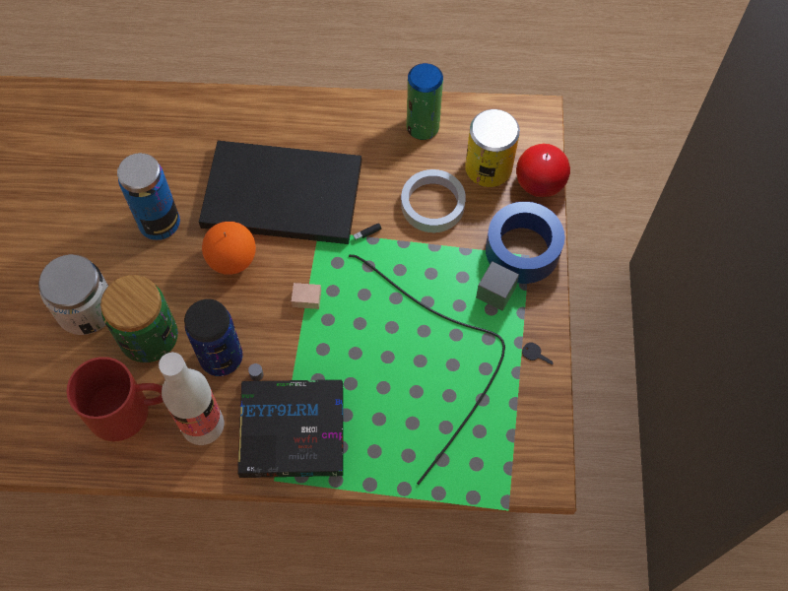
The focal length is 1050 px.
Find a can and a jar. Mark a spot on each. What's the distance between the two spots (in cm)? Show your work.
Can: at (424, 100), depth ≈ 156.4 cm
Jar: at (74, 293), depth ≈ 143.7 cm
Gap across the image ≈ 56.2 cm
Depth gap = 156.4 − 143.7 = 12.7 cm
Straight-line distance = √(gap across the image² + depth gap²) = √(56.2² + 12.7²) = 57.6 cm
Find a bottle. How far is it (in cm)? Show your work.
Pixel: (190, 401)
Edges: (167, 408), (209, 387)
Apparent size = √((209 − 167)² + (408 − 387)²) = 47 px
True size ≈ 5.7 cm
Depth = focal length × true size ÷ apparent size = 1050 × 5.7 ÷ 47 = 127.3 cm
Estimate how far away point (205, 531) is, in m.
2.000
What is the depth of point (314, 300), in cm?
151.9
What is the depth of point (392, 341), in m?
1.515
